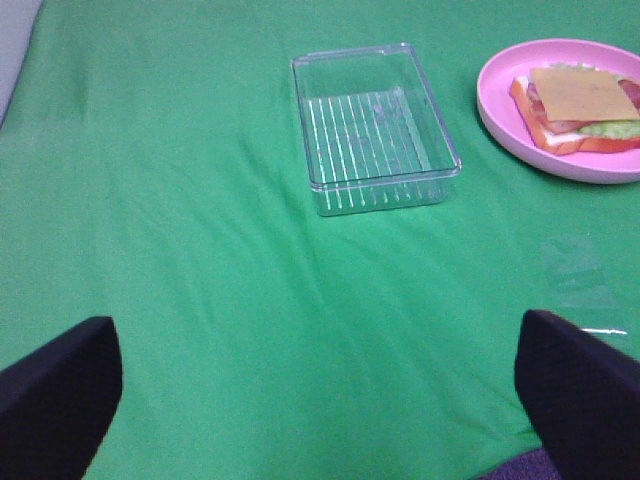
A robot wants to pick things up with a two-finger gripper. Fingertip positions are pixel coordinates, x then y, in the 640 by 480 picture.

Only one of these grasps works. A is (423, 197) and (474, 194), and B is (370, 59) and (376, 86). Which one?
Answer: B

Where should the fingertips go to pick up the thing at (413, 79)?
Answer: [[404, 127], [451, 115]]

